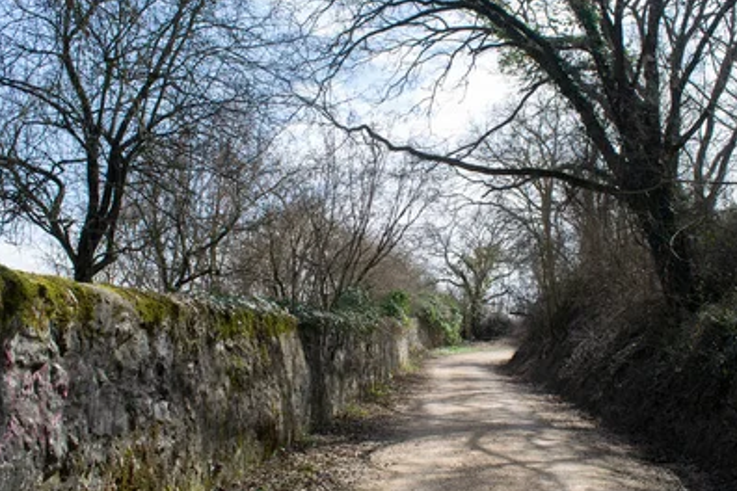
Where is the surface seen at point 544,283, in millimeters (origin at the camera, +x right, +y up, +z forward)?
(6087, -1322, 25158)

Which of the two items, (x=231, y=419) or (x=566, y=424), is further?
(x=566, y=424)

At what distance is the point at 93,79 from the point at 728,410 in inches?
323

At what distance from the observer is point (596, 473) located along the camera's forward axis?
7724mm

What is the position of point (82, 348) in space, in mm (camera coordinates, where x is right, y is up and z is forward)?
(-1816, -659, 4756)

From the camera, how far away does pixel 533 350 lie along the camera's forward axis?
26206mm

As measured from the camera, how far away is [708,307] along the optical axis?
10154mm

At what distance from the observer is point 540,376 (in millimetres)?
21409

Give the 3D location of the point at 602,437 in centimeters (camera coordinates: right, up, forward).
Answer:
(334, -275, 1036)

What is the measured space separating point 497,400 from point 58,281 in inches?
467

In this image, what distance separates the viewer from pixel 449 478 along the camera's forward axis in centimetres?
761

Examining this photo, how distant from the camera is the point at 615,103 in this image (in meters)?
11.9

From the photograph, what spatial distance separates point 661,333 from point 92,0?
10129 millimetres

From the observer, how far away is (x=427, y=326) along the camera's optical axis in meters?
40.4

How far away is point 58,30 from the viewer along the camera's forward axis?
811 centimetres

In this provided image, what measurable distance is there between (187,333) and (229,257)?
1001 centimetres

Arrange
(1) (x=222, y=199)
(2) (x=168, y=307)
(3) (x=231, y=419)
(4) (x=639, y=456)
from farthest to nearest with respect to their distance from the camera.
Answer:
1. (1) (x=222, y=199)
2. (4) (x=639, y=456)
3. (3) (x=231, y=419)
4. (2) (x=168, y=307)

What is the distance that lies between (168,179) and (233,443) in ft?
11.8

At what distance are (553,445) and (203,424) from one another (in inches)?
187

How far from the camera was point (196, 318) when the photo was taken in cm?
691

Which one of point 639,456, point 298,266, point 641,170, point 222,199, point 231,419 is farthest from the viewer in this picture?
point 298,266

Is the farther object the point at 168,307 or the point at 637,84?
the point at 637,84

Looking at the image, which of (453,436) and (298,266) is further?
(298,266)
